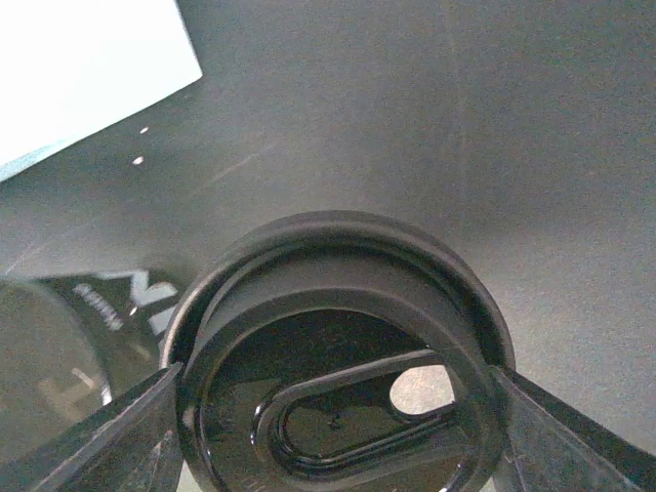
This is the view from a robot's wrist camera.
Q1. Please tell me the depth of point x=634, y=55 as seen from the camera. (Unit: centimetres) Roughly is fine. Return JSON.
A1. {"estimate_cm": 17}

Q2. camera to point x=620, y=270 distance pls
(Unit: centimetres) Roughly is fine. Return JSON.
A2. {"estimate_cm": 18}

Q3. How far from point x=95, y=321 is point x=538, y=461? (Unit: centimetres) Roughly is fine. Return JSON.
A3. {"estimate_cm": 14}

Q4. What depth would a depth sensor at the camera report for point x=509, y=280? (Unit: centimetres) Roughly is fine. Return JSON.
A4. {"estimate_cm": 19}

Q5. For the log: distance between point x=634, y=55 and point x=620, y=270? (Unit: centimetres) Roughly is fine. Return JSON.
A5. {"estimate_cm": 9}

